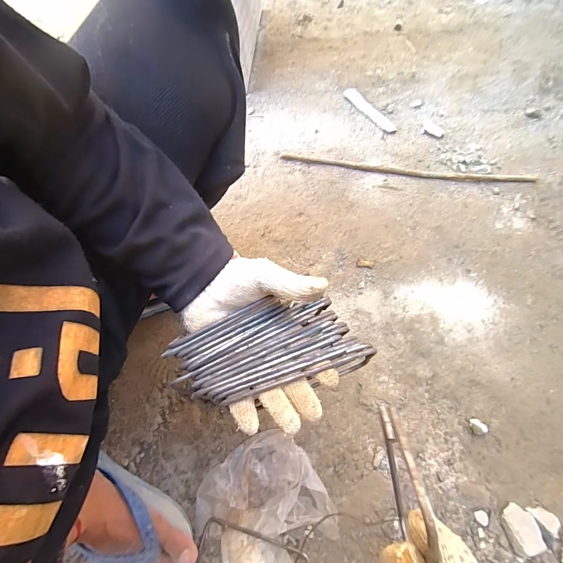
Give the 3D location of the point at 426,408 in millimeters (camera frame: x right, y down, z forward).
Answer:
(228, 200, 480)

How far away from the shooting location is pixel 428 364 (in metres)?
0.499

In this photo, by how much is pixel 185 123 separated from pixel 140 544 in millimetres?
488

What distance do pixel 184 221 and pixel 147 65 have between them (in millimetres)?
141

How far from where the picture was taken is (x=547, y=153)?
623 millimetres

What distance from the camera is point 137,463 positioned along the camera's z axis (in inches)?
17.73

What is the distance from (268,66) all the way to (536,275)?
73.4cm

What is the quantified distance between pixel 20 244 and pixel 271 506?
0.446 metres

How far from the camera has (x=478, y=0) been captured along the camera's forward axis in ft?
2.520

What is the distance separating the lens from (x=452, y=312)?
53.1cm

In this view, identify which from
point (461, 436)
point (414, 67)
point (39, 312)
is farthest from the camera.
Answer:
point (414, 67)

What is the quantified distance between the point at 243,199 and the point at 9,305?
501mm

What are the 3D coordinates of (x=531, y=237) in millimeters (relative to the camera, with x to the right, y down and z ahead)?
(469, -82, 573)

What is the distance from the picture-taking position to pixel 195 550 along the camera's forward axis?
0.389 m

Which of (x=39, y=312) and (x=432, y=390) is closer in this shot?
(x=39, y=312)

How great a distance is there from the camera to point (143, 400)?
0.463m

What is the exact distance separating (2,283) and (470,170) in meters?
0.739

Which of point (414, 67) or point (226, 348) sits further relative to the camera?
point (414, 67)

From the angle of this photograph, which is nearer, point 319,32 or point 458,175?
point 458,175

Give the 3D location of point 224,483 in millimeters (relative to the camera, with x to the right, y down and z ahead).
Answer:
(-81, 289, 434)

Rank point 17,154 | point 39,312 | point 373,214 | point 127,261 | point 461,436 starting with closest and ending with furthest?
point 39,312 < point 17,154 < point 127,261 < point 461,436 < point 373,214

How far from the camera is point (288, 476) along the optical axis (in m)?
0.435

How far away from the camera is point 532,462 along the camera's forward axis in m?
0.457
